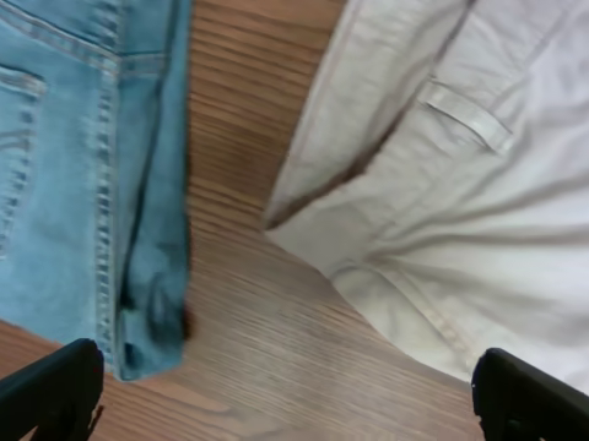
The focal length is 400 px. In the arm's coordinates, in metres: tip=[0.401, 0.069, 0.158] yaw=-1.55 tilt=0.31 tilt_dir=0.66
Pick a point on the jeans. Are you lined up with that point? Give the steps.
Jeans: pixel (42, 80)
Going straight down, the gripper lands at: (338, 222)
Error right in the picture ≈ -0.162 m
Error up in the picture ≈ 0.083 m
Picture right, in the arm's axes = (cos(yaw), sin(yaw)) = (cos(-1.55), sin(-1.55)) = (0.021, -1.000)
Picture up, in the arm's axes = (-sin(yaw), cos(yaw)) = (1.000, 0.021)
Move = error right × picture right + error up × picture up = -0.162 × (0.021, -1.000) + 0.083 × (1.000, 0.021) = (0.080, 0.164) m
Goal = tip + move = (0.401, 0.069) + (0.080, 0.164) = (0.481, 0.233) m
Distance to move = √(0.080² + 0.164²) = 0.182 m
Lined up (within 0.02 m)? 0.182 ≥ 0.02, so no
